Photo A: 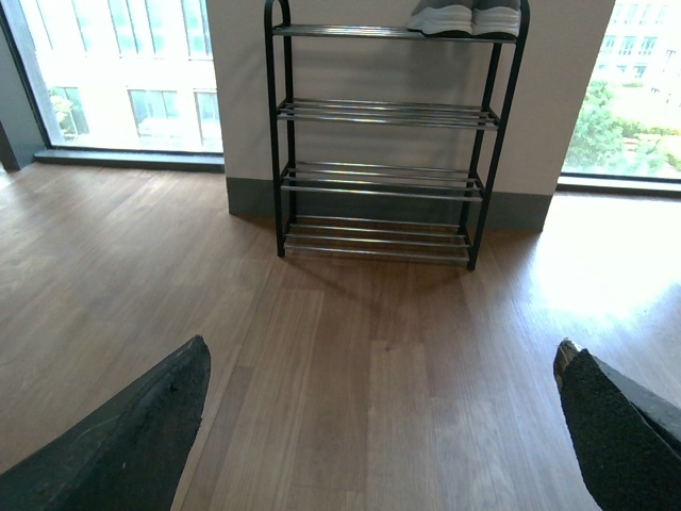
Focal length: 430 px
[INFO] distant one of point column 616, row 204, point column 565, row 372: point column 616, row 204
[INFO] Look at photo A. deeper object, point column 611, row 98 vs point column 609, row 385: point column 611, row 98
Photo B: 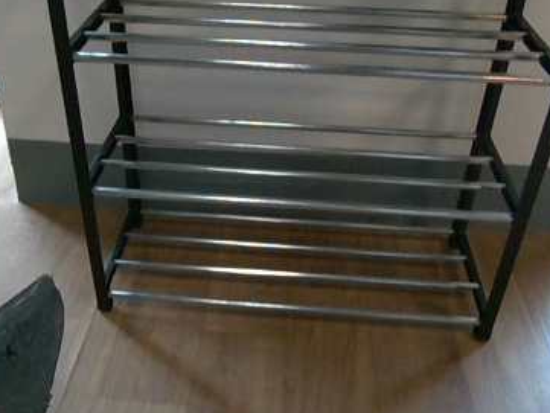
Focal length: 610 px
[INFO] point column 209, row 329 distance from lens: 0.77 m
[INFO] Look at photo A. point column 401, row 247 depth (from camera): 1.16 m
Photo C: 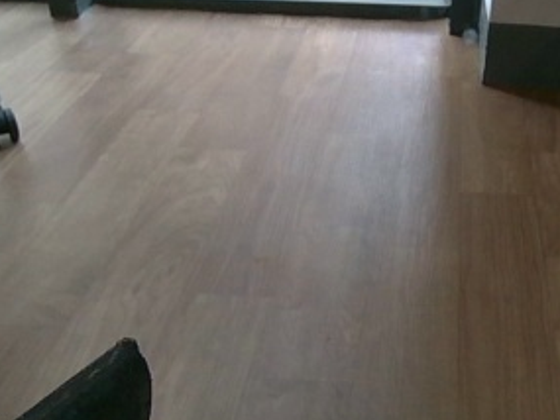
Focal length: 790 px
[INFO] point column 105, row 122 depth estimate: 1.28 m
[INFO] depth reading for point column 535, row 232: 0.95 m
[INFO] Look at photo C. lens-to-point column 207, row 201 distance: 1.06 m
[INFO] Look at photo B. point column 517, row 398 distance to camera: 0.71 m
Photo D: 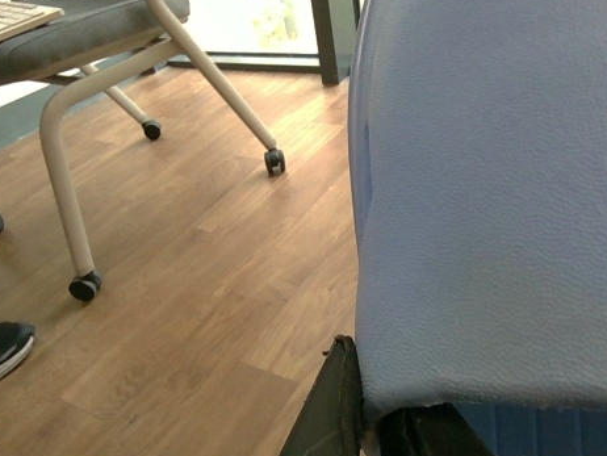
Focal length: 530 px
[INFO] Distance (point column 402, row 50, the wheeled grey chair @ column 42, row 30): 0.84 m
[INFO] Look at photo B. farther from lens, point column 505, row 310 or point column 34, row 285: point column 505, row 310
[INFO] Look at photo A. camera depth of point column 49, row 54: 1.67 m
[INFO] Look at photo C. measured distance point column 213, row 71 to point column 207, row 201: 0.45 m
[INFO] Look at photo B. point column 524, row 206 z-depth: 0.66 m
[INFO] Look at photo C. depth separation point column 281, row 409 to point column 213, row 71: 0.70 m
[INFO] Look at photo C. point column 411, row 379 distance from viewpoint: 0.76 m
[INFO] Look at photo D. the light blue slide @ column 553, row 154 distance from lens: 0.07 m
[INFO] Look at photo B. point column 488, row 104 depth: 0.82 m
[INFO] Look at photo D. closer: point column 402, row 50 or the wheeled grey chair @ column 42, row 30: point column 402, row 50
